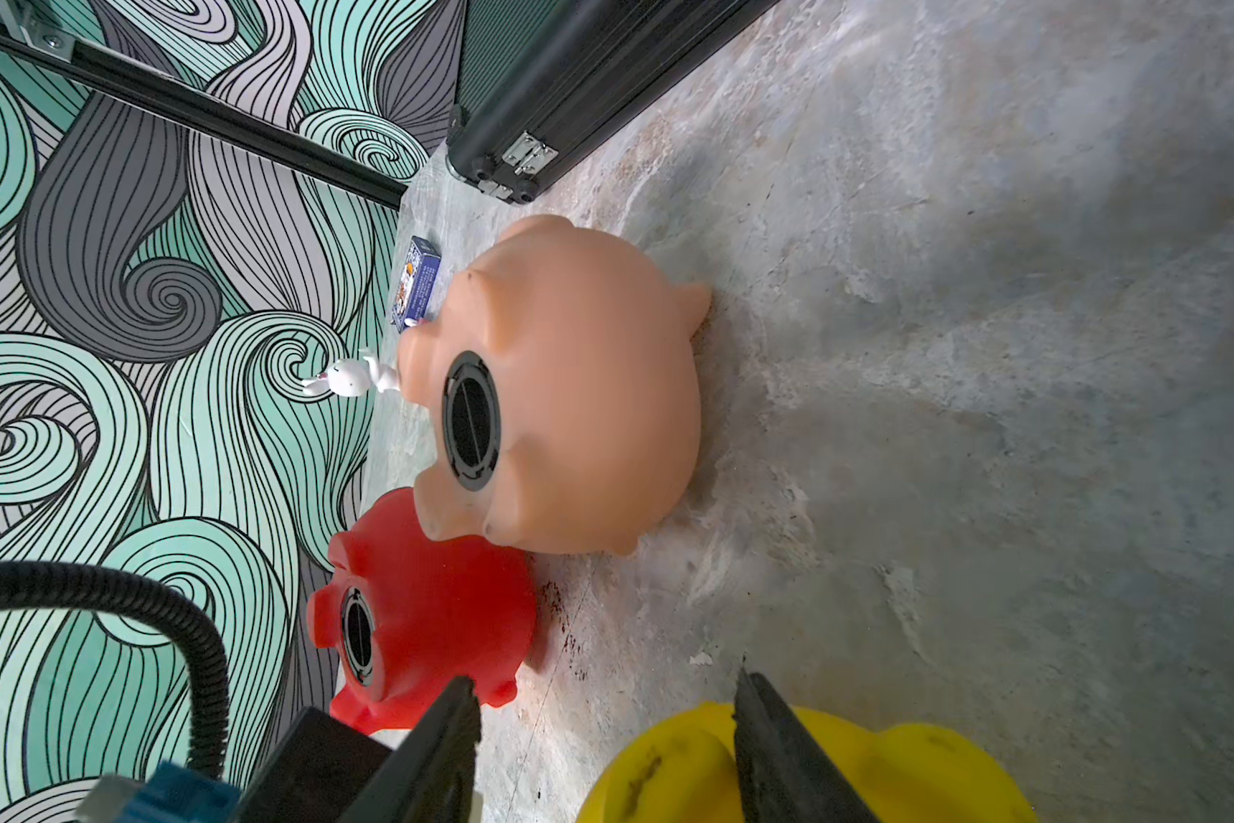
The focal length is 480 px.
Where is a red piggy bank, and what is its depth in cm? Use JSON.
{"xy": [435, 611], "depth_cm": 22.7}
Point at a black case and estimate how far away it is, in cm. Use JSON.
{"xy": [600, 73], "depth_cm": 23.6}
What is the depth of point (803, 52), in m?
0.190
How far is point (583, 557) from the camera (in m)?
0.251
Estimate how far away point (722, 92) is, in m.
0.221
